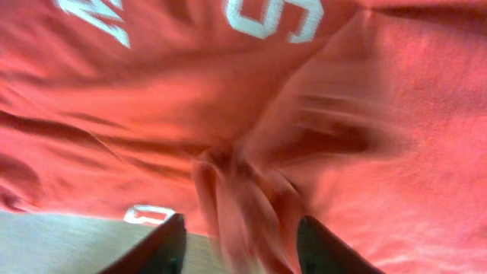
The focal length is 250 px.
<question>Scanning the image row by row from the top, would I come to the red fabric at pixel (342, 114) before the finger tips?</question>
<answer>Yes.</answer>
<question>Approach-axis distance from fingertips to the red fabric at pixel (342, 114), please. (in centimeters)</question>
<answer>7.2 cm.</answer>
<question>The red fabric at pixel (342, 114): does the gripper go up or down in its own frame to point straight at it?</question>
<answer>Up.</answer>
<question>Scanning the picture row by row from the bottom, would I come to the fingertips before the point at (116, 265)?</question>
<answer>No.</answer>
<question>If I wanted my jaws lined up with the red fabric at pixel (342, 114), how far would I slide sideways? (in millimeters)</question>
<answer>Right: 62 mm.</answer>
